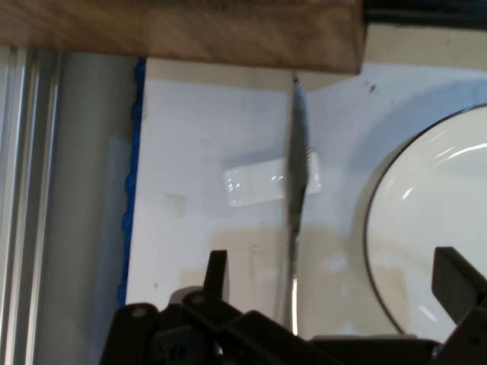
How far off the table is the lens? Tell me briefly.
The camera is at 35.4 centimetres.
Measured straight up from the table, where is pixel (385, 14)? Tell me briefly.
It's 7.6 centimetres up.
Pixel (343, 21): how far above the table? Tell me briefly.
It's 11.6 centimetres up.
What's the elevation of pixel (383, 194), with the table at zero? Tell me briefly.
It's 2.5 centimetres up.
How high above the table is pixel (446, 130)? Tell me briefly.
It's 2.0 centimetres up.
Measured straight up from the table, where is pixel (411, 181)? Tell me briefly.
It's 1.6 centimetres up.
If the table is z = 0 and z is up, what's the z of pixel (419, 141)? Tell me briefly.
It's 2.6 centimetres up.
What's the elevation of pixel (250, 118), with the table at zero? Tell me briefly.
Its height is 0.0 centimetres.
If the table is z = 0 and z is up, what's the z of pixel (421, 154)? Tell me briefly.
It's 2.1 centimetres up.
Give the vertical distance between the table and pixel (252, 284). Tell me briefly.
It's 0.0 centimetres up.
